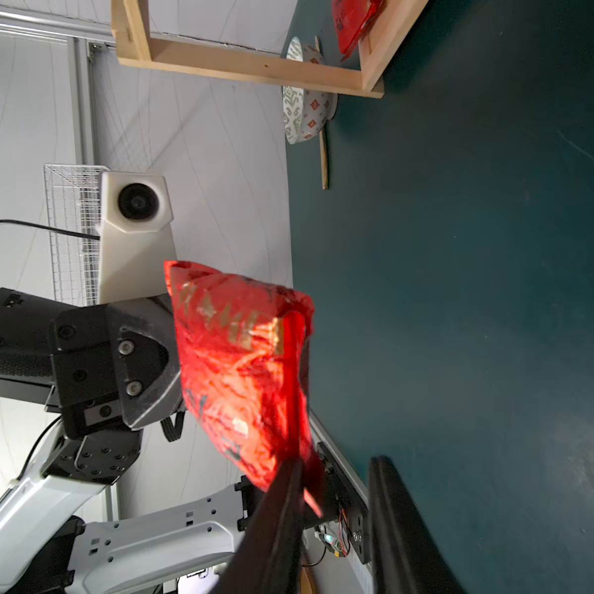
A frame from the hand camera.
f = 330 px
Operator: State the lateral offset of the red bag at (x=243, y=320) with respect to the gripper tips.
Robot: My estimate is 2.4 centimetres to the left.
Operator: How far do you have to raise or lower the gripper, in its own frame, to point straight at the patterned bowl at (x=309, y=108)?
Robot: It's 9.1 centimetres up.
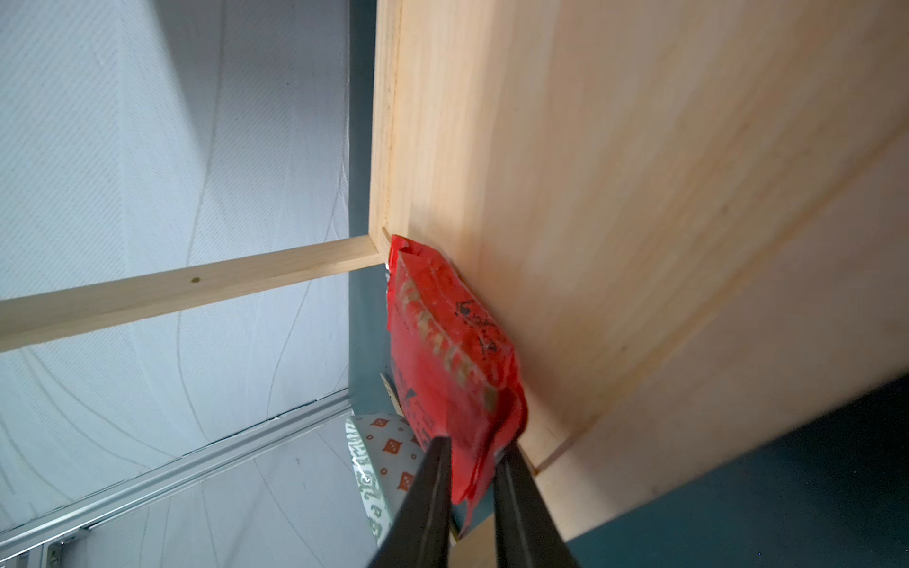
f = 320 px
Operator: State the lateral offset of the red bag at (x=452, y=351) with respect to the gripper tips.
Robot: My estimate is 0.4 centimetres to the left.
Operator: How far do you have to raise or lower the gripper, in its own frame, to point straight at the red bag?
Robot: It's 2.6 centimetres up.
